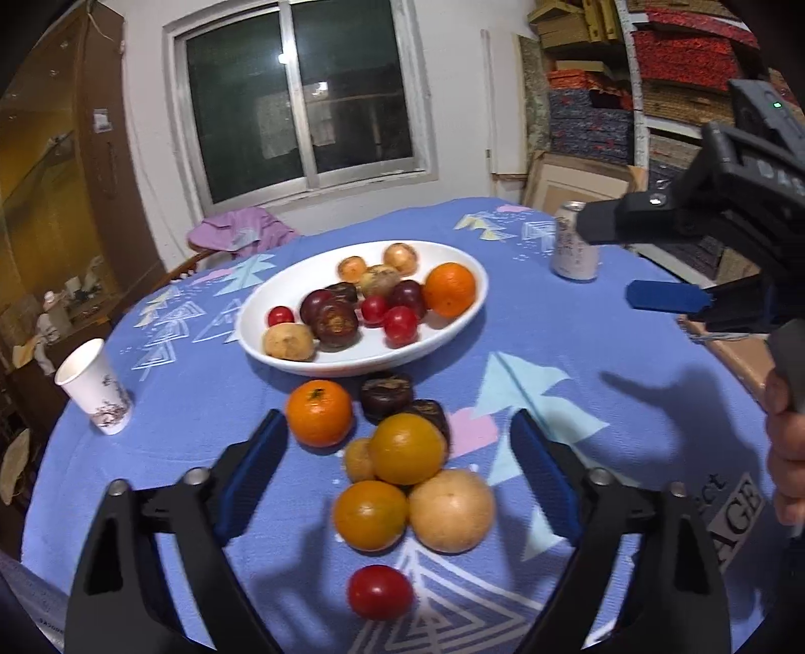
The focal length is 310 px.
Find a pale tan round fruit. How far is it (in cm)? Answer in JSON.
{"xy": [452, 509], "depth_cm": 12.5}
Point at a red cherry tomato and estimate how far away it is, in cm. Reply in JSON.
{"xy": [379, 592], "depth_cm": 9.7}
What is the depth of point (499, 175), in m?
1.378
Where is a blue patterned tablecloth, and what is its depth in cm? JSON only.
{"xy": [579, 342], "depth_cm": 24.7}
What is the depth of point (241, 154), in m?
1.161
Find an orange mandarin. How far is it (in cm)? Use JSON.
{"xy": [319, 413], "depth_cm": 17.8}
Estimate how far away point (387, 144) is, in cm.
132.4
